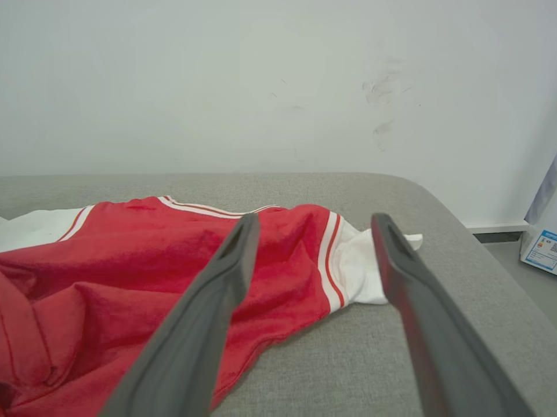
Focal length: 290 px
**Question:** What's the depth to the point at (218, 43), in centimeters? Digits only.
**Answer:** 55.5

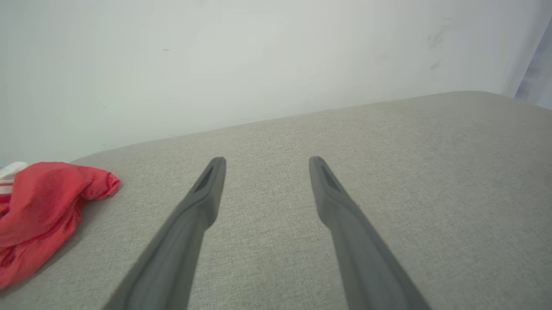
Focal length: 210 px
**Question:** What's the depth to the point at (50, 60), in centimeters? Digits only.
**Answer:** 49.4

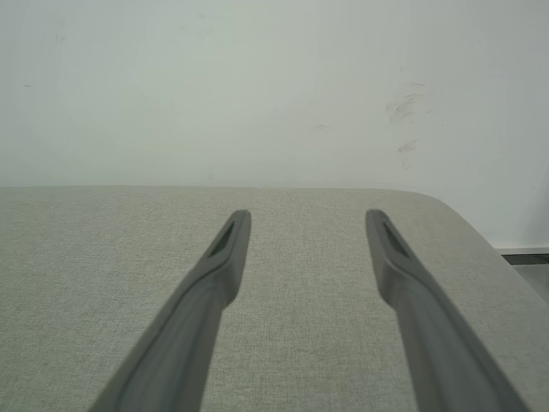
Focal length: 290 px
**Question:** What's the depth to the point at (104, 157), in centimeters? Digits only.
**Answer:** 73.3

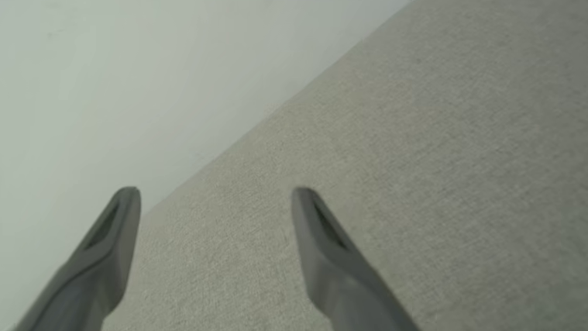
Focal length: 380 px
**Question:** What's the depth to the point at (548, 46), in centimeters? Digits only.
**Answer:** 28.0

